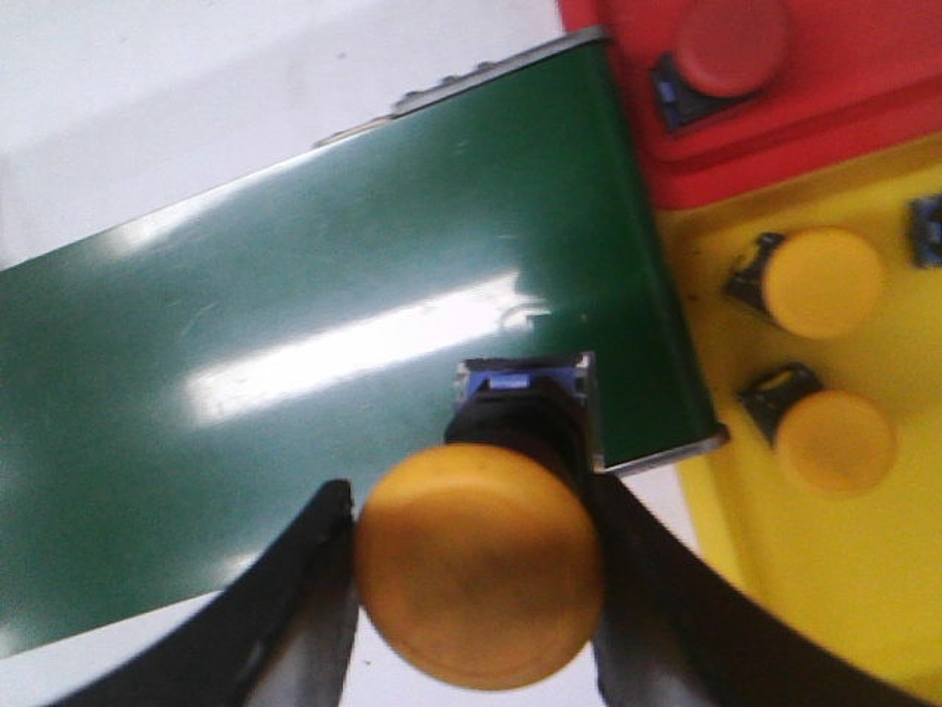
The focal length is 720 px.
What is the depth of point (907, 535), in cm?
31.7
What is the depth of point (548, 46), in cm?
25.8
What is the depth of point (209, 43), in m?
0.35
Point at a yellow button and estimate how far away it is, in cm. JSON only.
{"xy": [479, 556], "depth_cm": 9.7}
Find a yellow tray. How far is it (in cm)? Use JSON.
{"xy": [848, 567], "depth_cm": 32.1}
